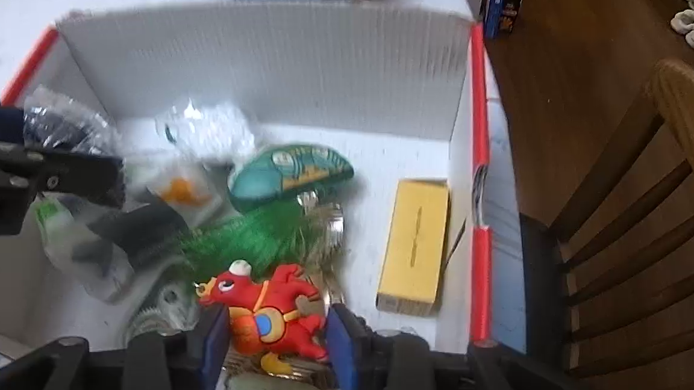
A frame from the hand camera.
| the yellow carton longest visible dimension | 7.4cm |
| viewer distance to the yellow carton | 21.9cm |
